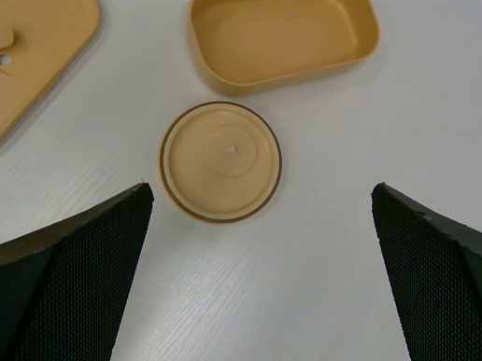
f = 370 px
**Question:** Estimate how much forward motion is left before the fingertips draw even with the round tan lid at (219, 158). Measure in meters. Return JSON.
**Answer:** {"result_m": 0.120}

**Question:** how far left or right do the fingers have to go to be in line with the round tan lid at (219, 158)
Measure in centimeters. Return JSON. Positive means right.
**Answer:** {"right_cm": -4.0}

